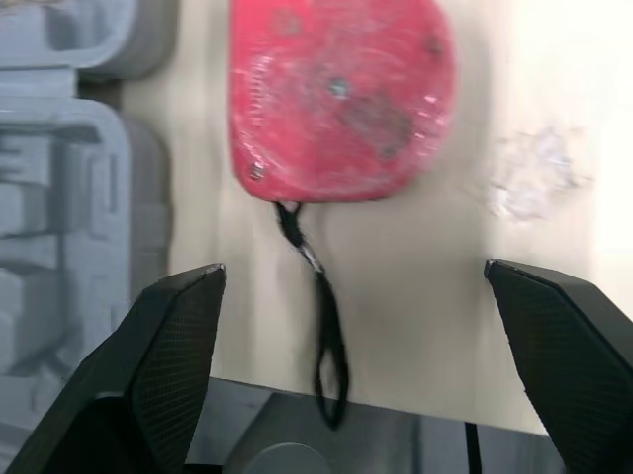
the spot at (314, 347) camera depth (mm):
119
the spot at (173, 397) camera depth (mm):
69
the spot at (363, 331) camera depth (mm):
114
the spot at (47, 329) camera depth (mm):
127
